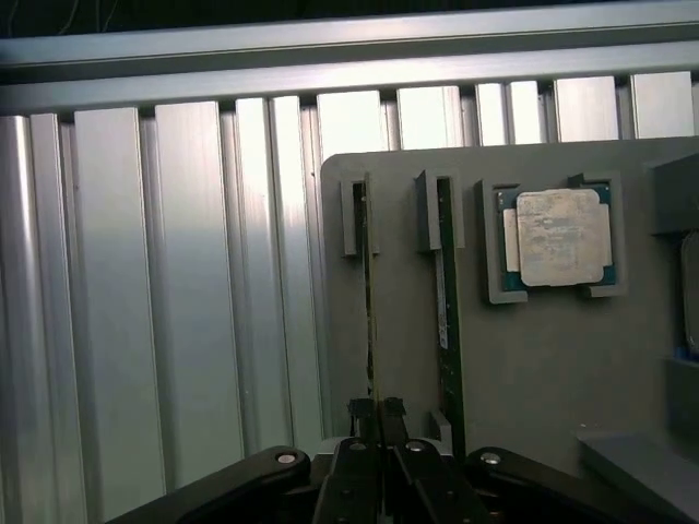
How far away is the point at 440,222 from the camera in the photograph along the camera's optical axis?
0.188 meters

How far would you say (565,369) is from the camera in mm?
205

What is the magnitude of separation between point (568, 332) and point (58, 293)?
0.816 ft

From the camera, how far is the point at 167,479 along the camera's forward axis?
0.209 metres

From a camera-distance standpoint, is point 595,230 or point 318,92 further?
point 318,92

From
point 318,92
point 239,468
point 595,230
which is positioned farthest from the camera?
point 318,92

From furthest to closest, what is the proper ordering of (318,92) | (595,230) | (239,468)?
1. (318,92)
2. (595,230)
3. (239,468)

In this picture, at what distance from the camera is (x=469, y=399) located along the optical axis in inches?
8.01

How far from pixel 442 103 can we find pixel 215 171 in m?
0.118

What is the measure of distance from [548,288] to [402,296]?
0.070 m

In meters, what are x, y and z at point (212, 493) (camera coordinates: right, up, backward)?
(-0.027, -0.045, -0.084)

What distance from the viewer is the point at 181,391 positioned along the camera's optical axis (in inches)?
8.24

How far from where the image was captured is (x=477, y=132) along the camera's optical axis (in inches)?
8.46

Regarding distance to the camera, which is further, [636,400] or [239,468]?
[636,400]

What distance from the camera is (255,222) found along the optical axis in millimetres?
212

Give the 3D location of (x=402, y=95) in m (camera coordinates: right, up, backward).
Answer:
(0.027, 0.086, -0.213)

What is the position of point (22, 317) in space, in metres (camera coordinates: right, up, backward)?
(-0.160, -0.024, -0.209)

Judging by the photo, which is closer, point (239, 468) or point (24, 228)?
point (239, 468)

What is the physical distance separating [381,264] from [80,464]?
0.177 metres

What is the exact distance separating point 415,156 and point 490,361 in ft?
0.342

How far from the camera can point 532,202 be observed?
191 millimetres

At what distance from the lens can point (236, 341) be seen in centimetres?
21.1

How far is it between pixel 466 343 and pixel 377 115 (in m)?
0.119
